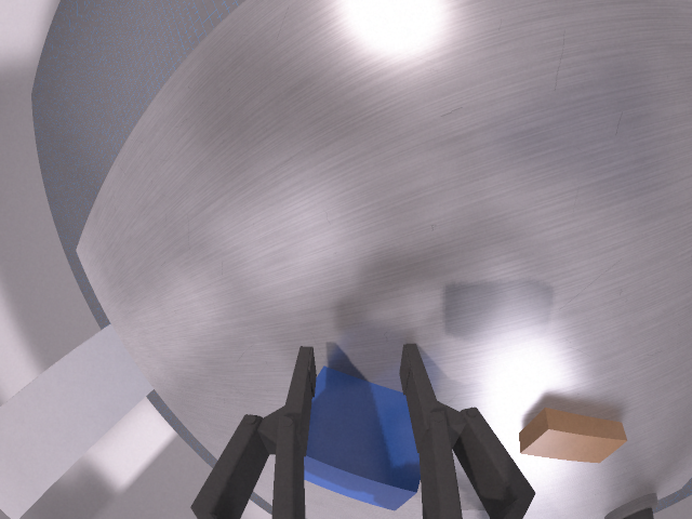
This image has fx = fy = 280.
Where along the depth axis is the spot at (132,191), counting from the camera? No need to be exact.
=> approximately 7 inches
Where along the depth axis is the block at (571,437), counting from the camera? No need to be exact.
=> approximately 4 inches
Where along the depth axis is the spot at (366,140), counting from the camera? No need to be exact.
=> approximately 4 inches
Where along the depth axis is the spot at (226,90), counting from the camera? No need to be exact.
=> approximately 5 inches
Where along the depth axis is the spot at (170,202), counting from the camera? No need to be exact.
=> approximately 7 inches
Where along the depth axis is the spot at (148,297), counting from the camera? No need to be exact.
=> approximately 9 inches
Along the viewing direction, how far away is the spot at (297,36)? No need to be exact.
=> approximately 4 inches
